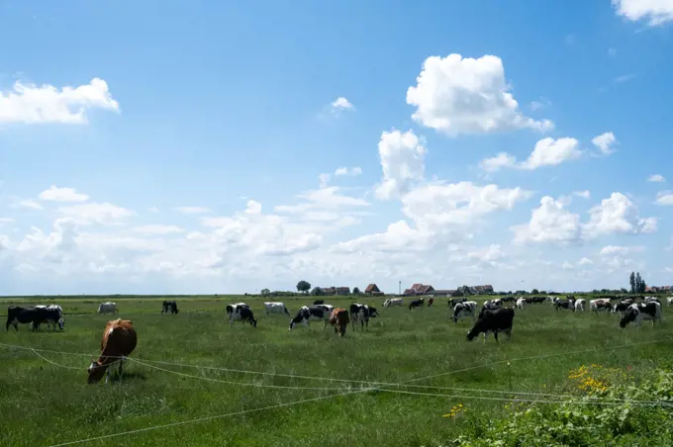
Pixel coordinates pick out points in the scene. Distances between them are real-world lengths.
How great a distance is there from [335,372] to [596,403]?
27.9 feet

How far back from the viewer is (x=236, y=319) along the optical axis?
3834 cm

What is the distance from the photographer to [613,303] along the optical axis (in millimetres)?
53562

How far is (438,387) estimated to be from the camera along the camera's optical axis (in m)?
12.4

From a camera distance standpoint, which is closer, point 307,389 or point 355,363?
point 307,389

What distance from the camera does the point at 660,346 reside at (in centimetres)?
1991

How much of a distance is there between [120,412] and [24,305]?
79485 mm

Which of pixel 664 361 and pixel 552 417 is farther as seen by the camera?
pixel 664 361

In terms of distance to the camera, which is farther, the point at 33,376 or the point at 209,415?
the point at 33,376

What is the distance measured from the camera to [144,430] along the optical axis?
9.94m

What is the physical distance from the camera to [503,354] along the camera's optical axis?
744 inches

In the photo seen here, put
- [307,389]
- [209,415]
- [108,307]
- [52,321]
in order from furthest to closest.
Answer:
[108,307], [52,321], [307,389], [209,415]

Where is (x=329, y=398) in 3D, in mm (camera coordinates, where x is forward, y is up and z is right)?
(12430, -4398, -187)

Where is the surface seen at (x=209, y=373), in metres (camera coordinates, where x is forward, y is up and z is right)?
(16.03, -4.87, -4.13)

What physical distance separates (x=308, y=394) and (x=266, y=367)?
414cm

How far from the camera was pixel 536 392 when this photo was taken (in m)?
11.4

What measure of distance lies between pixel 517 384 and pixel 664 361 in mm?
4567

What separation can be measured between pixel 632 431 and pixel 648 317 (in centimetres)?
2900

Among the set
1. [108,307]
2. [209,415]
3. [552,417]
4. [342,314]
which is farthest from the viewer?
[108,307]

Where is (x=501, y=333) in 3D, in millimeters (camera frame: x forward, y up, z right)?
(27984, -6255, 9341)

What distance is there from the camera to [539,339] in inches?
931

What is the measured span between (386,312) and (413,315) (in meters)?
9.86

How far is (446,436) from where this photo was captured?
907 centimetres
